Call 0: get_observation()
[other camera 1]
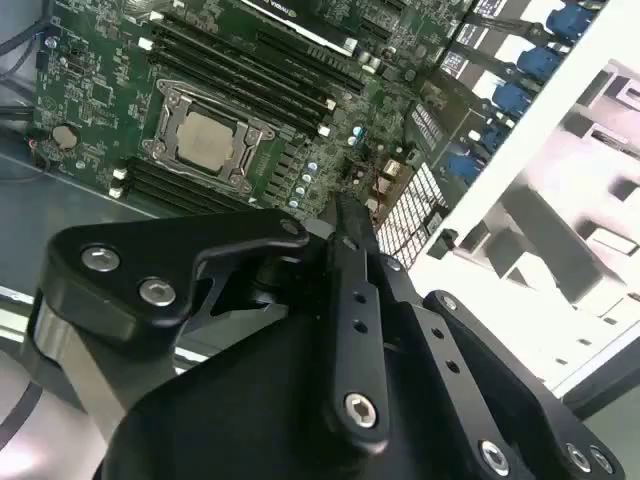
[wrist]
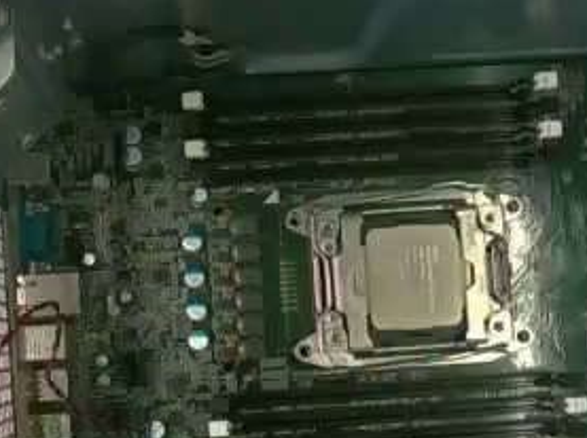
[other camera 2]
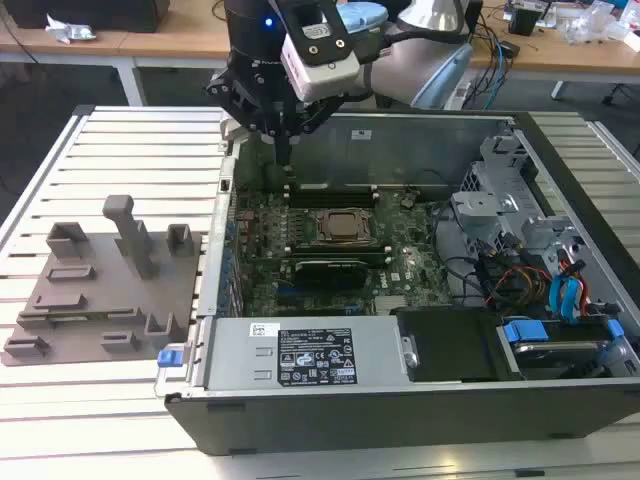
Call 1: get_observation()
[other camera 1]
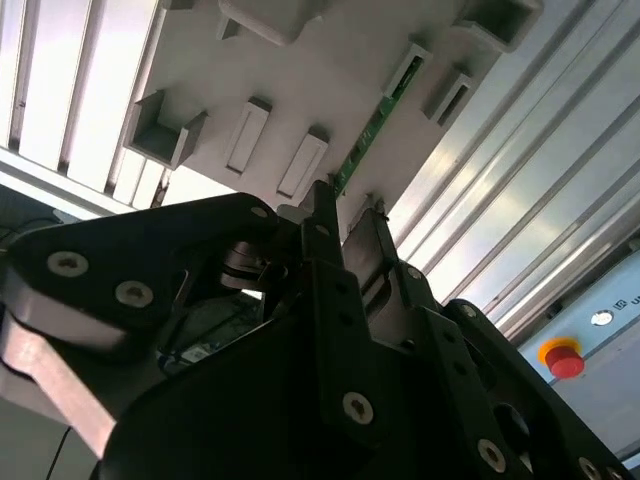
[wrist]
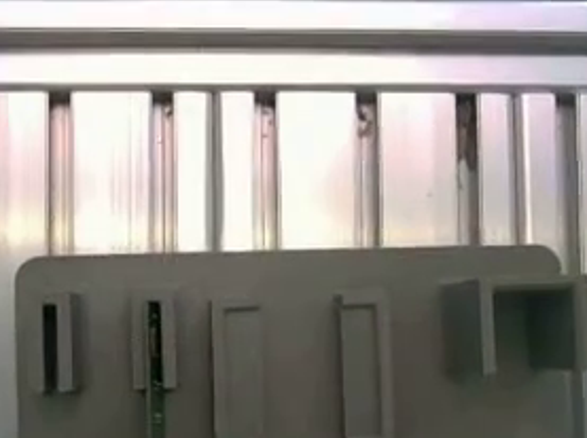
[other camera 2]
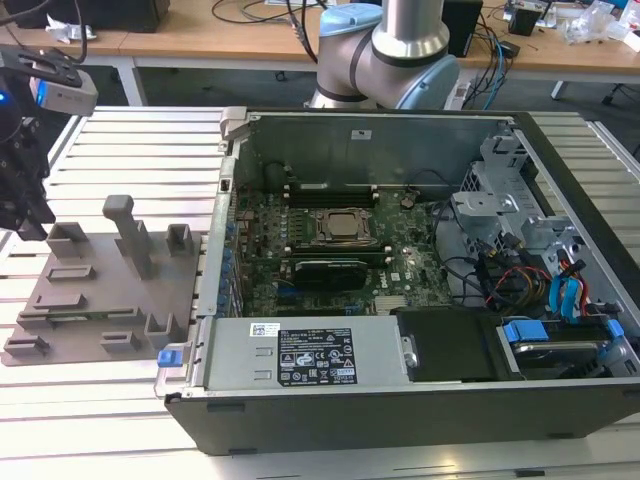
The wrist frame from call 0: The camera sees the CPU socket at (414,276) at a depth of 35.9 centimetres.
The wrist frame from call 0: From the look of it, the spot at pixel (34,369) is 32.4 centimetres from the camera.
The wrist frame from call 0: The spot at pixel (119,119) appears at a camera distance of 36.1 centimetres.
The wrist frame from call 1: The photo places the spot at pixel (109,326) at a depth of 30.5 centimetres.
